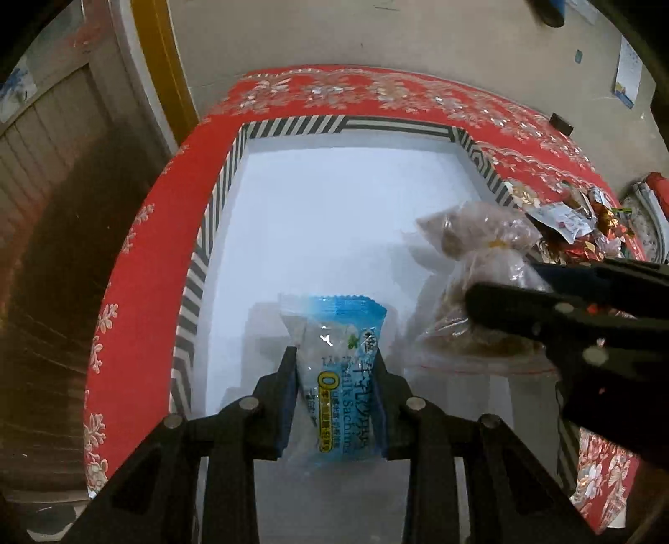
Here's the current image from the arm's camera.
Please tell me the depth of the blue sachima packet at [339, 373] as seen from the camera. Roughly is fine. Say it as you would aloud.
=> Ten centimetres
Estimate how far from the lens the white box at [335, 218] is. Roughly is fine. Say it as you would aloud.
=> Eighteen centimetres
Say whether the spot at [492, 172] is located less than 30 centimetres from the camera that shot this. (Y/N)
=> Y
Which is closest to the camera between the spot at [349, 397] and the spot at [232, 255]?
=> The spot at [349, 397]
